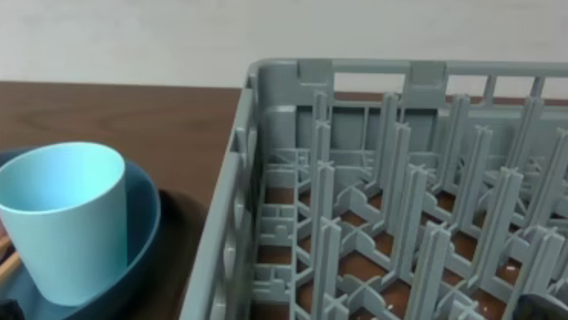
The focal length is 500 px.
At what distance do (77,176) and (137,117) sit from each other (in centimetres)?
24.5

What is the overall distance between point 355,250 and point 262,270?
7.7 cm

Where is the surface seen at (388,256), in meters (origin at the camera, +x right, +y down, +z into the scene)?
(0.070, 0.065, 0.339)

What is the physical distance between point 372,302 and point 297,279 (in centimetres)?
4.7

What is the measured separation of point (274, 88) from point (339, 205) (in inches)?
3.91

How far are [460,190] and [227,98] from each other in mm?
321

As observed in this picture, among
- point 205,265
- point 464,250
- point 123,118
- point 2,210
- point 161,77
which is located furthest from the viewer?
point 161,77

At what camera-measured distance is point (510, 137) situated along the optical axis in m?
0.363

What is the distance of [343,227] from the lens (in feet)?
1.168

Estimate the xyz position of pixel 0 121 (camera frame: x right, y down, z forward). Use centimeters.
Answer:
(-31.4, -4.2, 53.1)

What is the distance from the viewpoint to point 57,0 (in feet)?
1.886

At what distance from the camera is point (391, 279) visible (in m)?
0.326

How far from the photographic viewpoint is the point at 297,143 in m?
0.354

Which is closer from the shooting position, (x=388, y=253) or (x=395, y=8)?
(x=388, y=253)

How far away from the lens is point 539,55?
0.581 metres

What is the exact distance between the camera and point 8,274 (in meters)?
0.302

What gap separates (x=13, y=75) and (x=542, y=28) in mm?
647

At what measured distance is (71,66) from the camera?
2.028ft

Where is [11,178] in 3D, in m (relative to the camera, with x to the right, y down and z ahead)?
(-0.163, 0.011, 0.287)

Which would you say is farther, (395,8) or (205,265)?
(395,8)

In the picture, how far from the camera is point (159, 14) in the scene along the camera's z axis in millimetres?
577

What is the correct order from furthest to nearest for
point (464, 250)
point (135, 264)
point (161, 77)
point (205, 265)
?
point (161, 77) > point (464, 250) > point (135, 264) > point (205, 265)

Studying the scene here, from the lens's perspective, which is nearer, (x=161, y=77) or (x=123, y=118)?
(x=123, y=118)
